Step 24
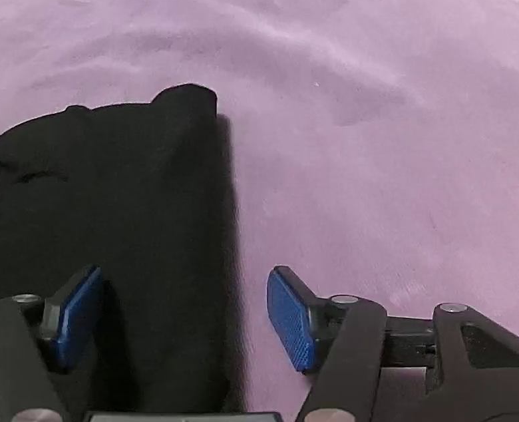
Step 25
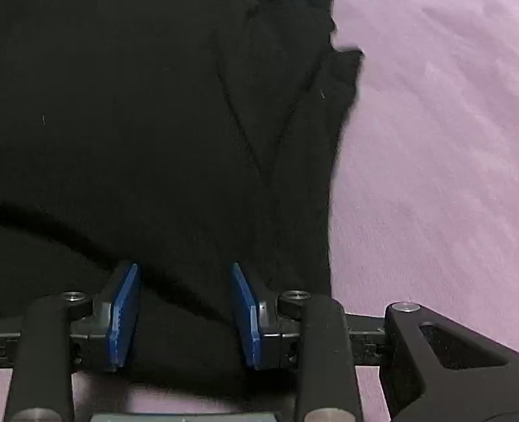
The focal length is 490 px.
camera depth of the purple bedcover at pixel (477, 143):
21.9 centimeters
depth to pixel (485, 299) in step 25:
16.5 centimeters
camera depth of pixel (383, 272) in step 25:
17.2 centimeters
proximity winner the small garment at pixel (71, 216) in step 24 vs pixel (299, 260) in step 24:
pixel (299, 260) in step 24
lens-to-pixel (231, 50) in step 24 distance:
24.7 centimeters
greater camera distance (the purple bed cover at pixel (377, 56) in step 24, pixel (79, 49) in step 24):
pixel (79, 49) in step 24
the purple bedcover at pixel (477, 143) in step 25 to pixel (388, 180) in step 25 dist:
5.8 centimeters
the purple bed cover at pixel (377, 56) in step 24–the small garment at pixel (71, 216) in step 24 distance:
15.4 centimeters
